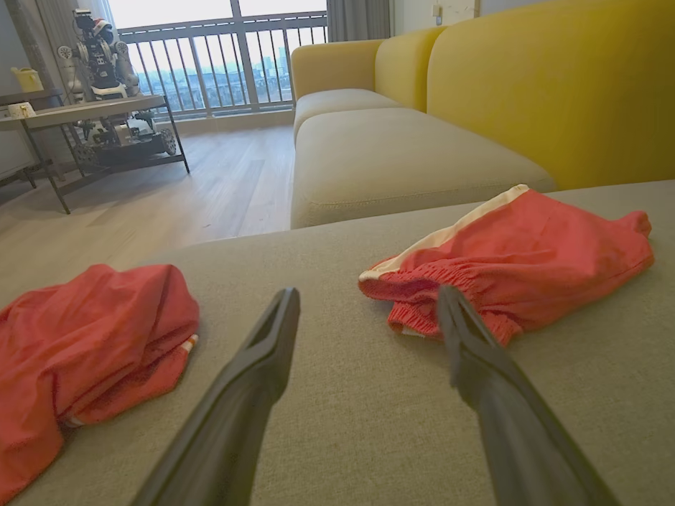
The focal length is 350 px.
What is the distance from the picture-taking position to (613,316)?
26.6 cm

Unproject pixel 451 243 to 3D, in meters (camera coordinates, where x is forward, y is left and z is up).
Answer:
(0.331, -0.109, 0.009)

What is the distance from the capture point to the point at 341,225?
0.485 m

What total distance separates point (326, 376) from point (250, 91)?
338.2 cm

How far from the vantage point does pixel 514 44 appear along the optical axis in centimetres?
80.9

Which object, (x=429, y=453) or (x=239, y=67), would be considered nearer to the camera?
(x=429, y=453)

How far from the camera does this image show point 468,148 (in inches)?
33.23

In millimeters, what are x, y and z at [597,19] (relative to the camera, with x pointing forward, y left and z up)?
(573, -469, 424)

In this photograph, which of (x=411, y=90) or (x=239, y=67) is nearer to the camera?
(x=411, y=90)

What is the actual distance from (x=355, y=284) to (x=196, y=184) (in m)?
1.770

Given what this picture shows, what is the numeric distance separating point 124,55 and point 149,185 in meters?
0.964

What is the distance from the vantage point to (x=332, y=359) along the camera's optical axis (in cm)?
27.2

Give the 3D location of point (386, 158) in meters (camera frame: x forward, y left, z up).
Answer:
(0.821, -0.116, 0.225)

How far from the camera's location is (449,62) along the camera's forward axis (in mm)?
1173

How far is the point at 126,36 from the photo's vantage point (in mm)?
2946

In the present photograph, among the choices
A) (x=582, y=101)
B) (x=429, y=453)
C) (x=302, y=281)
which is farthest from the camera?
(x=582, y=101)

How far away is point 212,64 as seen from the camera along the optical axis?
306.4 centimetres

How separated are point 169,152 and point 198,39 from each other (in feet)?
3.993

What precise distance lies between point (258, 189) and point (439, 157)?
3.667 ft

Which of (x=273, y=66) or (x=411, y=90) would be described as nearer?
(x=411, y=90)

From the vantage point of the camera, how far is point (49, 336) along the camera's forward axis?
0.296 meters

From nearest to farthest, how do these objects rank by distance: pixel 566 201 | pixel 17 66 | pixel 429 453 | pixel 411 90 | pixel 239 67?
pixel 429 453 < pixel 566 201 < pixel 411 90 < pixel 17 66 < pixel 239 67

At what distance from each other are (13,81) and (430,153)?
2916 mm
